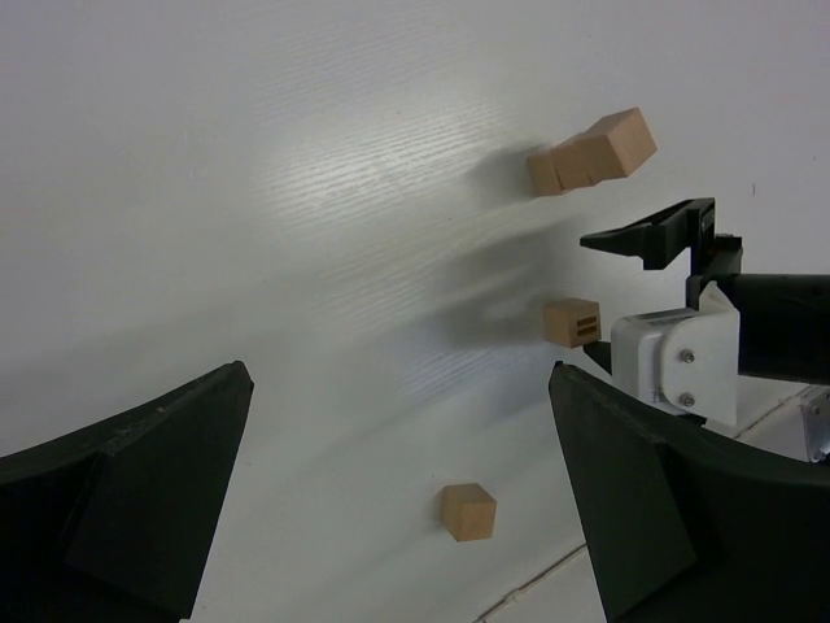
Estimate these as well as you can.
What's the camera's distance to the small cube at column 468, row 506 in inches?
14.4 in.
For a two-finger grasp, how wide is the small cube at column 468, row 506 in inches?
1.6 in.
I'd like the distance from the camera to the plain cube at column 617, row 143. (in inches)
11.6 in.
